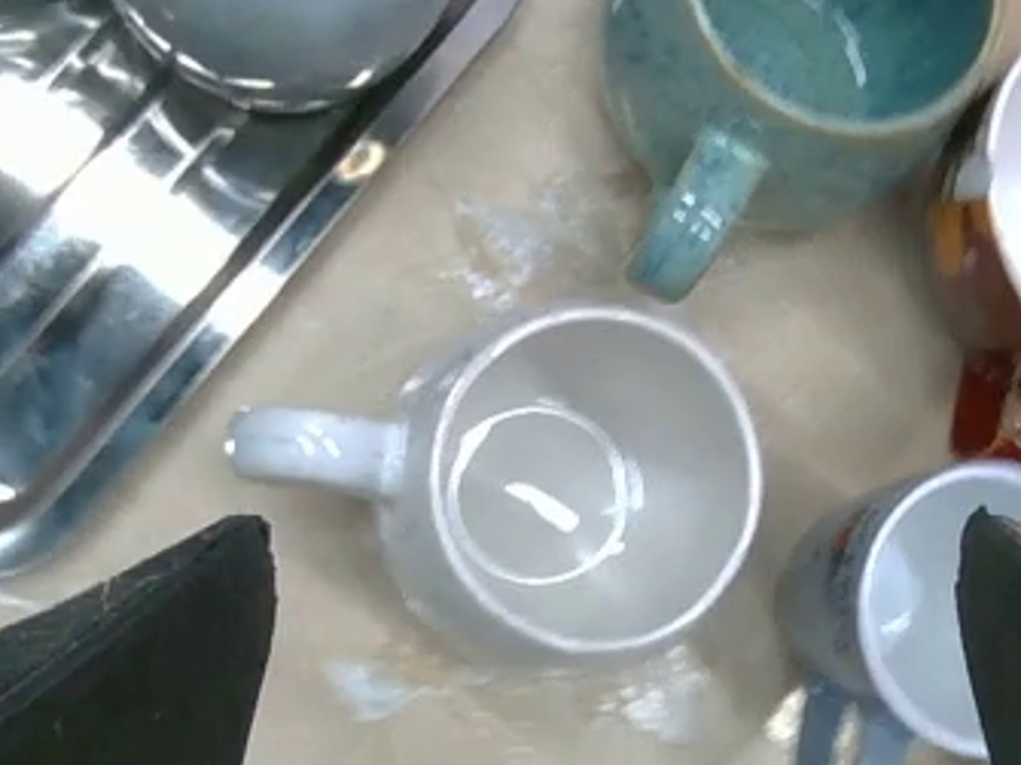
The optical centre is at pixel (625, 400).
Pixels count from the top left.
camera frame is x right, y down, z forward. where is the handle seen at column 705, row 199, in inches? (0.8, -2.0, 11.9)
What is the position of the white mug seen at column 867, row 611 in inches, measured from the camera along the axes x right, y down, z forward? (2.2, 1.9, 11.0)
